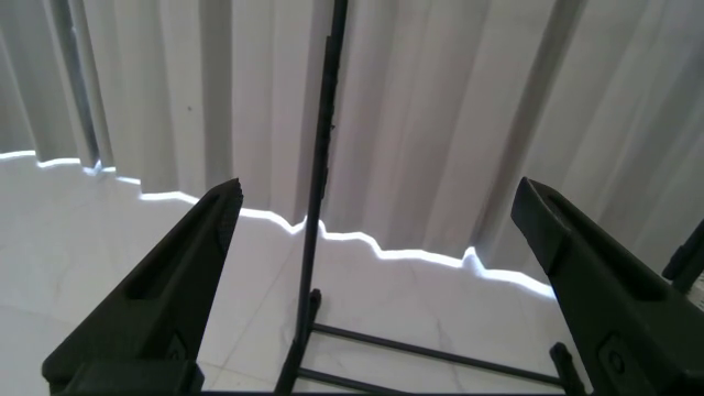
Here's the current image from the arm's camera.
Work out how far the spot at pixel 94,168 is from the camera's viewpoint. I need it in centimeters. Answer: 143.5 centimeters.
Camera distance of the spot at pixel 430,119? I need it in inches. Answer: 41.2 inches.
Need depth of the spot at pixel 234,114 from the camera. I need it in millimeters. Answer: 1173 millimeters.
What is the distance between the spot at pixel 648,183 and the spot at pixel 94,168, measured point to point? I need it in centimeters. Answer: 191.5 centimeters.
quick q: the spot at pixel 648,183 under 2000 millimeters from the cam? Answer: Yes.
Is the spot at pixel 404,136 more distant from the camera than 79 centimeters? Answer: Yes.
